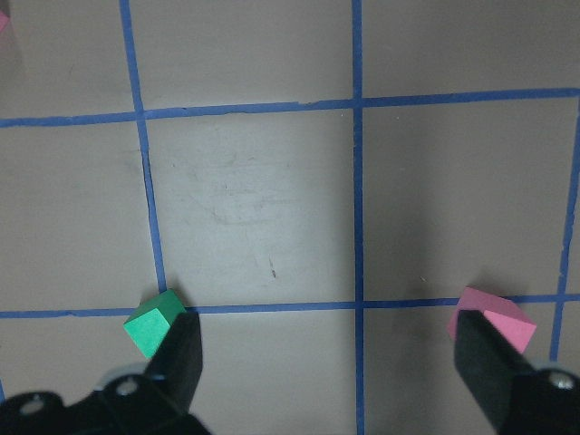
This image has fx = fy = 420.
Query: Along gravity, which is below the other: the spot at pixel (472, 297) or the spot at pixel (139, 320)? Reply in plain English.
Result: It's the spot at pixel (472, 297).
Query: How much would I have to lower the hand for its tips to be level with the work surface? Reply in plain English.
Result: The tips are 33.1 centimeters up.
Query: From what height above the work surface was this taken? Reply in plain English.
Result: The camera is at 47.5 centimeters.
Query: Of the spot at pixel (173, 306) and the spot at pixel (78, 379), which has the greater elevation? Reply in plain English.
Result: It's the spot at pixel (173, 306).
